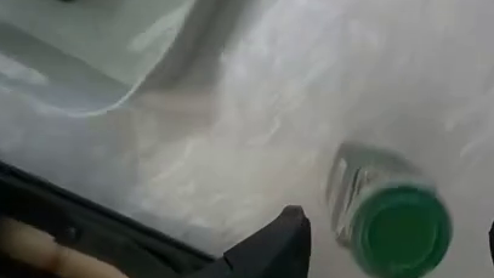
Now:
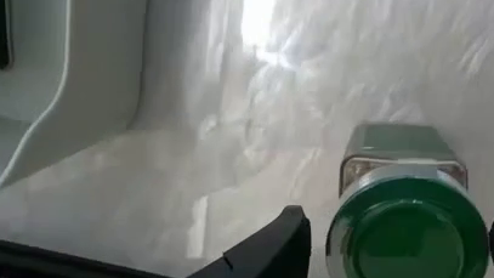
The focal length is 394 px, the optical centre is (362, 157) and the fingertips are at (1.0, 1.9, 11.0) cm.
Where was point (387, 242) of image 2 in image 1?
[390, 227]
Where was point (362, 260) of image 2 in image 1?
[372, 237]
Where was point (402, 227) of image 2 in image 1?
[400, 218]
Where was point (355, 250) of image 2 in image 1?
[368, 230]
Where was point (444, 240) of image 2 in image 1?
[426, 229]
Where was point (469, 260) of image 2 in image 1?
[438, 242]
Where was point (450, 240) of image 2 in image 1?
[430, 230]
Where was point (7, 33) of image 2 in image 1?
out of view
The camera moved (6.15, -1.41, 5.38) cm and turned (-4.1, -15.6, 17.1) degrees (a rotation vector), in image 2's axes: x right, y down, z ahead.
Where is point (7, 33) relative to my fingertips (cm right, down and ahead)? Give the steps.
In image 1: out of view, so can't triangulate
Depth by eye ≈ 19.3 cm
Right of the camera ≈ -17.6 cm
Down from the camera ≈ -6.2 cm
Offset = (right, down, depth) - fingertips = (-17.6, -6.2, 19.3) - (1.0, 1.9, 11.0) = (-18.6, -8.1, 8.3) cm
Between the fingers? no
